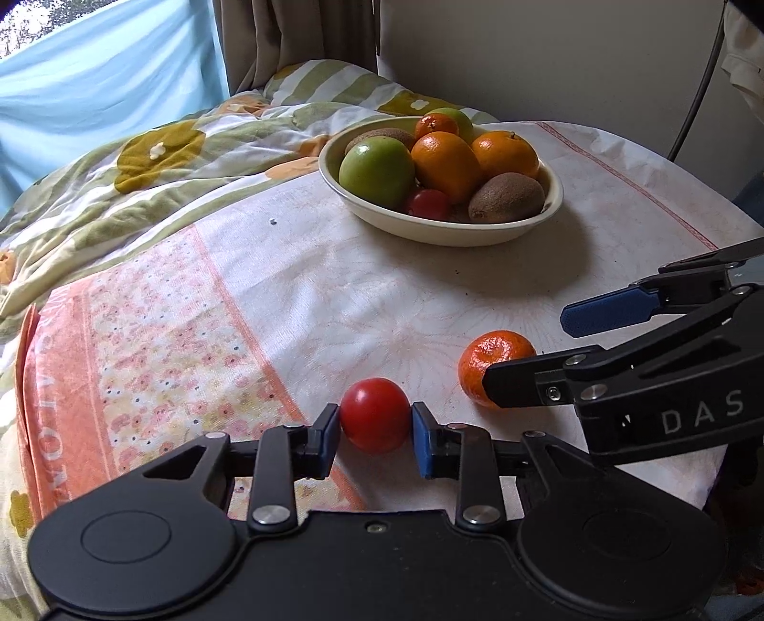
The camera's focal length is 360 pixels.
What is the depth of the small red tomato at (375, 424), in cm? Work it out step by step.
Physical size: about 3.1 cm
Endpoints: (371, 378), (379, 453)
Apparent size = sqrt((379 - 371)^2 + (453 - 378)^2) = 75 px
Depth = focal length * physical size / apparent size = 360 * 3.1 / 75 = 14.9 cm
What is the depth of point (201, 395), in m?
0.177
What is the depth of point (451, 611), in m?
0.039
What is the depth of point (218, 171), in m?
0.659
